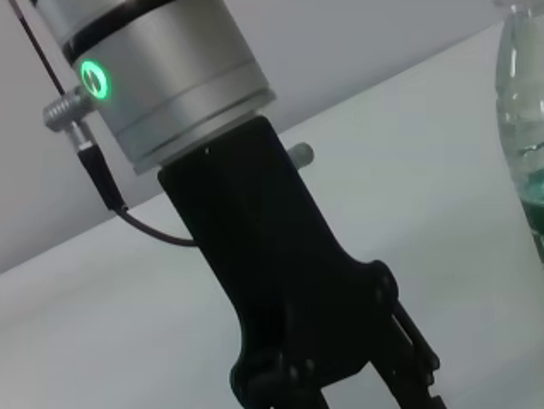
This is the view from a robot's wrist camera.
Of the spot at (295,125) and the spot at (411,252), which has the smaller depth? the spot at (411,252)
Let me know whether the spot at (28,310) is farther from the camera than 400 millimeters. Yes.
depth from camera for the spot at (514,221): It's roughly 589 millimeters from the lens.
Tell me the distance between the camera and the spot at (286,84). About 938 millimeters.
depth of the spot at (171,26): Maybe 342 millimeters.
